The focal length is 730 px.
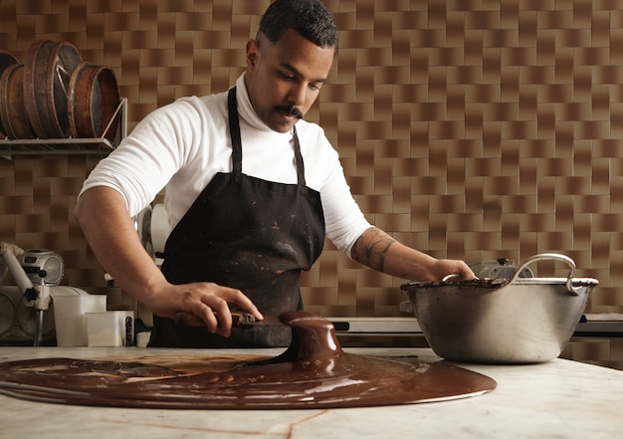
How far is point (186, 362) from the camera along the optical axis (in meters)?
1.22

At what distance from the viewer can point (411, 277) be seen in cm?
188

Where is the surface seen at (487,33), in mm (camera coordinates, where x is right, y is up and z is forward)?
(845, 895, 3496)

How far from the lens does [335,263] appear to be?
3449 millimetres

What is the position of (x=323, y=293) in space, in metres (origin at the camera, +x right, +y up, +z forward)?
(0.06, -0.35, 3.44)

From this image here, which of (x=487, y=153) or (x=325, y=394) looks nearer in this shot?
(x=325, y=394)

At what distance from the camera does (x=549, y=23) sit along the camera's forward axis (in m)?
3.50

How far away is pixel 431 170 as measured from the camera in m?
3.46

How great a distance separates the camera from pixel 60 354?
4.79ft

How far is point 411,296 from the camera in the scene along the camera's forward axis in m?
1.42

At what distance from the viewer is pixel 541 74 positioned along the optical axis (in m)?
3.48

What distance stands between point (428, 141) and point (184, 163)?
1824 millimetres

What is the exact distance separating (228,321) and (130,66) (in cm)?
267

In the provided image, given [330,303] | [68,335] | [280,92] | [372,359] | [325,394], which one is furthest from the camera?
[330,303]

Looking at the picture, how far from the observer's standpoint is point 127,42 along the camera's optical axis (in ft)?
11.7

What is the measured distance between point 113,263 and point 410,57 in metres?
2.43

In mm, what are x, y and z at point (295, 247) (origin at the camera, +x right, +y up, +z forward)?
(-45, -77, 2010)

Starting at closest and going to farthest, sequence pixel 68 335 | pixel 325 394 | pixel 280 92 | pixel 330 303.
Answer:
pixel 325 394
pixel 280 92
pixel 68 335
pixel 330 303

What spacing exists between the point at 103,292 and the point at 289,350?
250 cm

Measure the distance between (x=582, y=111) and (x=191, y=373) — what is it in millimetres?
2919

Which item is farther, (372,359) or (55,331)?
(55,331)

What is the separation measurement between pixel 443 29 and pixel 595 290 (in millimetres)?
1439
